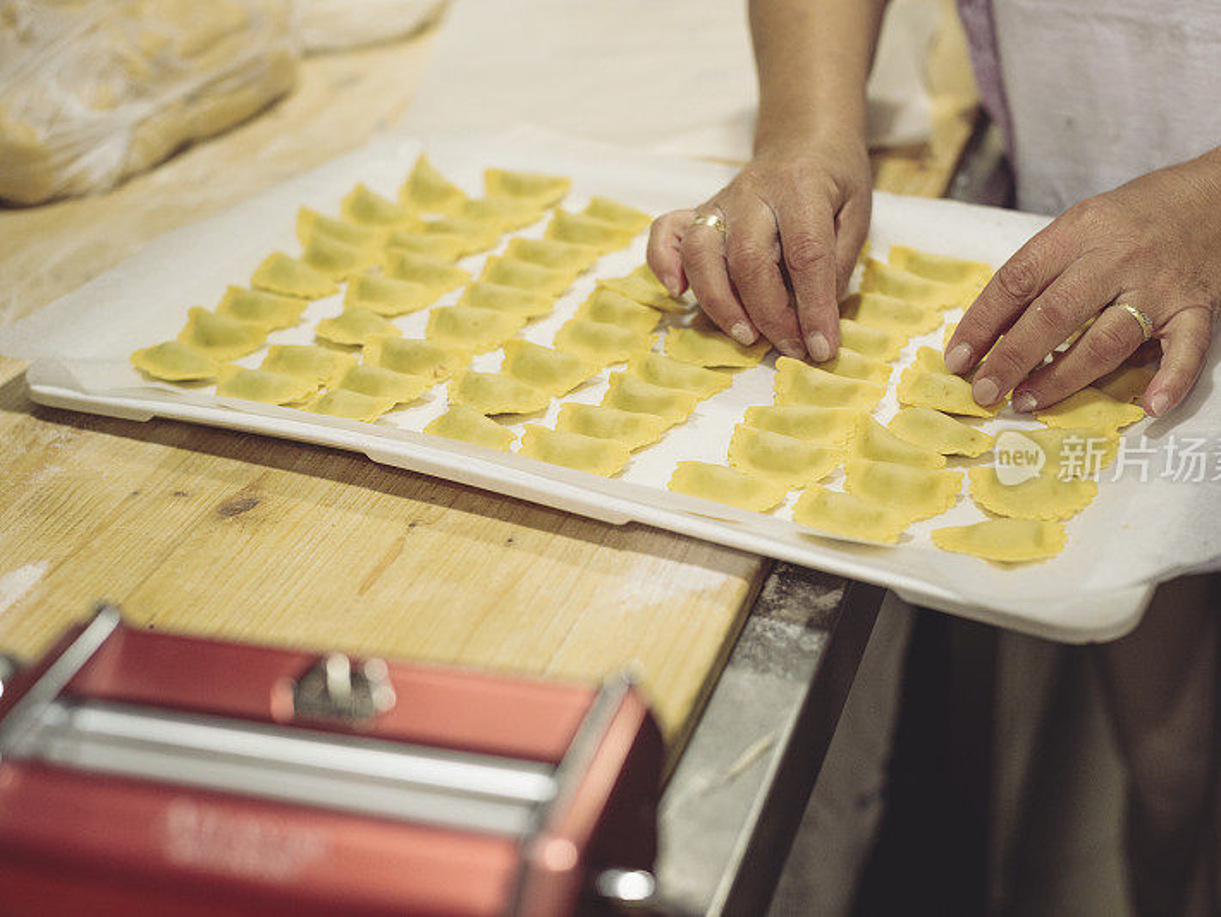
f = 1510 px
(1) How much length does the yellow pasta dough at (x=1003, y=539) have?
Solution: Measured along its longest side, the yellow pasta dough at (x=1003, y=539) is about 70 mm.
